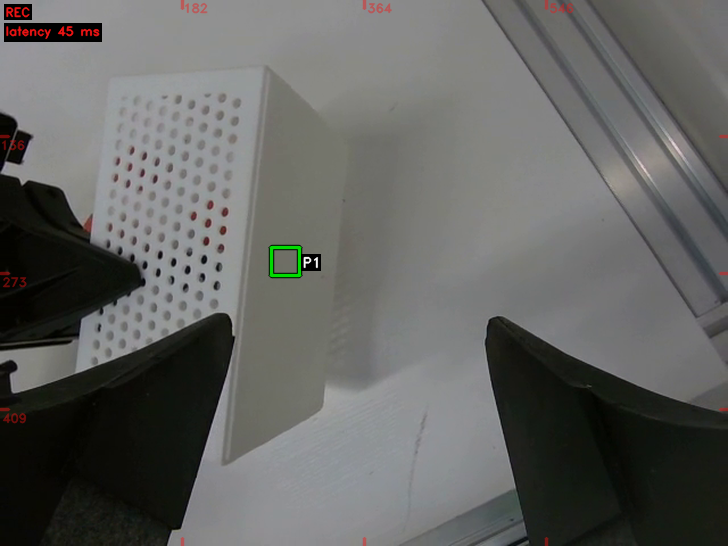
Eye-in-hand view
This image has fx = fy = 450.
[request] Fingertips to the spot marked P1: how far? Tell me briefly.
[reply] From the end effector fingertips to the spot marked P1 it is 11.4 centimetres.
